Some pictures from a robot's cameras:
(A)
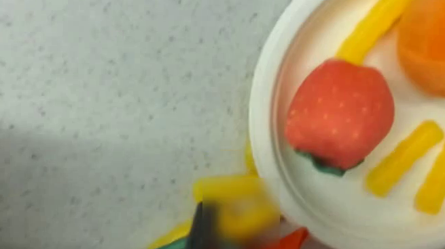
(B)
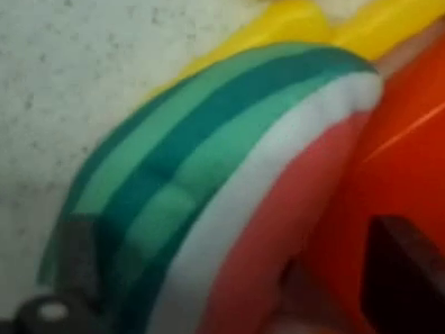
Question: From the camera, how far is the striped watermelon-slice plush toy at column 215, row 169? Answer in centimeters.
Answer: Roughly 15.6cm.

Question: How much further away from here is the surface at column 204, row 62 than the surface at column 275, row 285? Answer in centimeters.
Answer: Roughly 3.0cm.

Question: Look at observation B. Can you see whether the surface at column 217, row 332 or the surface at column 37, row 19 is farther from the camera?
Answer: The surface at column 37, row 19.

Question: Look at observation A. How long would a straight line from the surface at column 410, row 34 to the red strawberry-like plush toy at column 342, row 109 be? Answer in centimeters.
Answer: Roughly 5.3cm.

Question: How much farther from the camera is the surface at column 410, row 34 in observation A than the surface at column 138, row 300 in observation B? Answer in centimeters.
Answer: 8.1cm.

